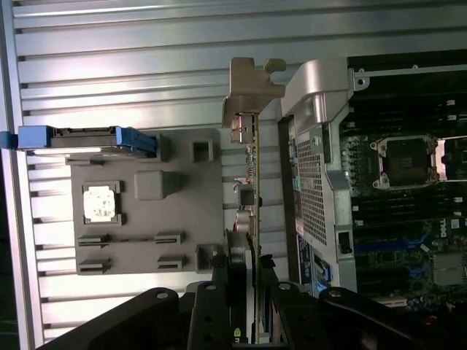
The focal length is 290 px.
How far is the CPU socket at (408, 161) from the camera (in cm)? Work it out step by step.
Physical size ≈ 8.2 cm
Endpoints: (378, 164), (435, 160)
Size in the image = sqrt((435 - 378)^2 + (164 - 160)^2) = 57 px
Distance = focal length * physical size / size in the image = 290 * 8.2 / 57 = 41.7 cm
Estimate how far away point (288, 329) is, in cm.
8.0
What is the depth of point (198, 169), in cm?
41.9
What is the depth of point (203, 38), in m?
0.420
